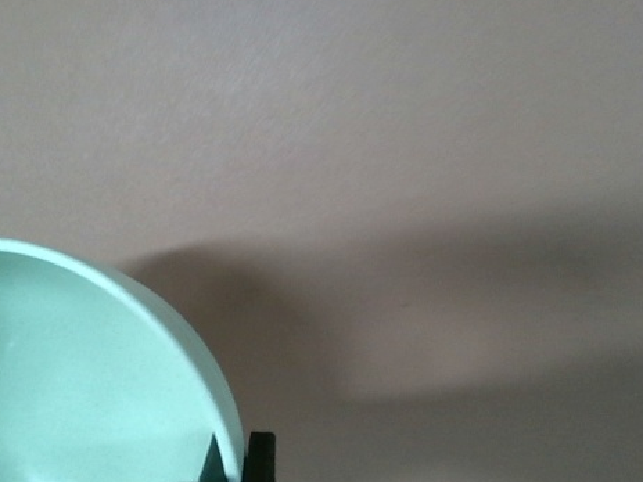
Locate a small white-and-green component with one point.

I can't answer that: there isn't a small white-and-green component in the photo.

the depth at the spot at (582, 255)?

In this image, the depth of the spot at (582, 255) is roughly 7.7 in.

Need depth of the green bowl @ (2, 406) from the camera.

The camera depth at the green bowl @ (2, 406) is 6.8 in.

